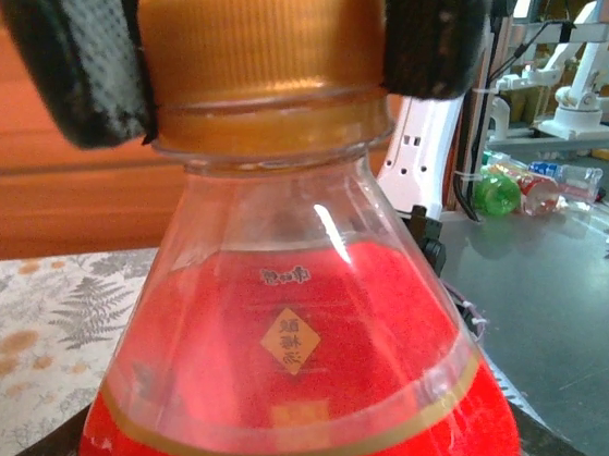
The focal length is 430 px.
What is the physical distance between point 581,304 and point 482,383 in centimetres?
56.4

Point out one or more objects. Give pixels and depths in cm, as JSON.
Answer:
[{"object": "orange cap", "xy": [263, 56], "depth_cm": 5.8}, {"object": "red bottle", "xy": [301, 410], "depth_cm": 6.0}]

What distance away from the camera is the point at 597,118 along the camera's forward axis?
1.17 m

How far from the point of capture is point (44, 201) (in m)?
0.65

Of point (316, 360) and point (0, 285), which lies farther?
point (0, 285)

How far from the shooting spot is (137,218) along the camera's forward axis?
0.69 meters

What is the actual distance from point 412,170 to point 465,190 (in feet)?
1.29

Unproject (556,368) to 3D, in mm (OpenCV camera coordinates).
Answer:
(256, 143, 435)

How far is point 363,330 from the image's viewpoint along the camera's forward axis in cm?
6.4

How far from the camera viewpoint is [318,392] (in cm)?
6.1

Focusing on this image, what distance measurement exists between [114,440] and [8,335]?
52.3 centimetres

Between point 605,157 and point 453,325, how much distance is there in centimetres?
130.3

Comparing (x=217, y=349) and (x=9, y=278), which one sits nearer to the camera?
(x=217, y=349)

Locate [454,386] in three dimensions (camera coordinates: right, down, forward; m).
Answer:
(0.023, 0.025, 0.067)

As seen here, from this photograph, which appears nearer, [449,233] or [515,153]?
[449,233]

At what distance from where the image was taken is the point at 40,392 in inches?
15.76

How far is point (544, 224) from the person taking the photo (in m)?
0.74

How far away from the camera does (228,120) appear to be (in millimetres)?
62
